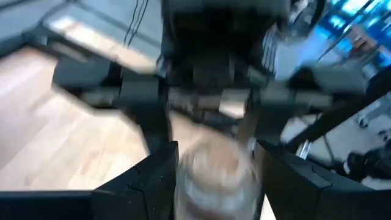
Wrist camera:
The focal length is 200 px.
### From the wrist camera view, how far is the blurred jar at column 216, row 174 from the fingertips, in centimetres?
About 2.1 centimetres from the blurred jar at column 216, row 174.

